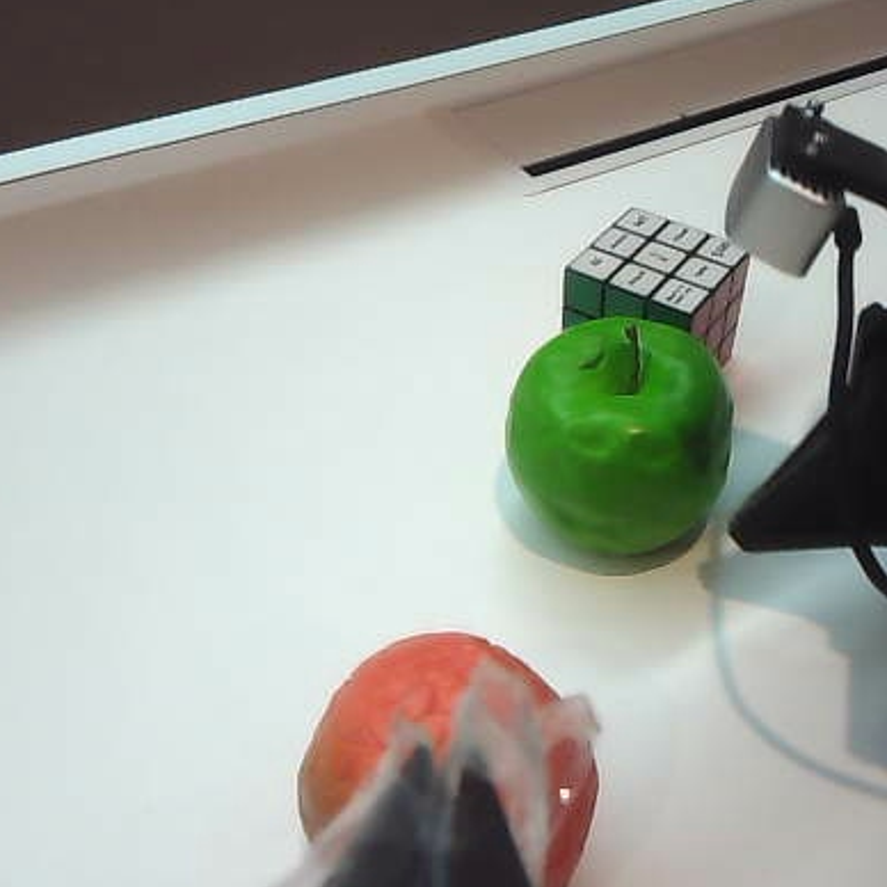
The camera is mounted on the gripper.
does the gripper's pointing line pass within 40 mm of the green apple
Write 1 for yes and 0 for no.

0

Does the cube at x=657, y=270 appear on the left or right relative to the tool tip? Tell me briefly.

Right, judging by the image.

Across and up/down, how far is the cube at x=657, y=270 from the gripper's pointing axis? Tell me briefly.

It's 51 mm to the right and 82 mm down.

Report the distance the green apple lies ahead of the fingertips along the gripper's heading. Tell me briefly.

228 mm more.

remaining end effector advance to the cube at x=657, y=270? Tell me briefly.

Approx. 315 mm.

